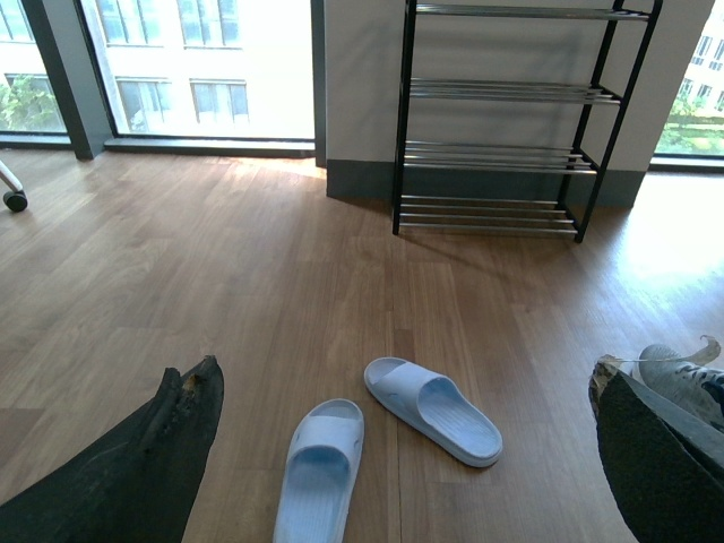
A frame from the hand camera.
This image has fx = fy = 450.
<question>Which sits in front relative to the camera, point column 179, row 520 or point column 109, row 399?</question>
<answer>Between point column 179, row 520 and point column 109, row 399, the one that comes first in depth is point column 179, row 520.</answer>
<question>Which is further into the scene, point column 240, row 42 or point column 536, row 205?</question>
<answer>As for point column 240, row 42 and point column 536, row 205, the farther away is point column 240, row 42.</answer>
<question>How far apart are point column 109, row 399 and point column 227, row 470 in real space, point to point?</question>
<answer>The estimated distance from point column 227, row 470 to point column 109, row 399 is 0.245 metres.</answer>
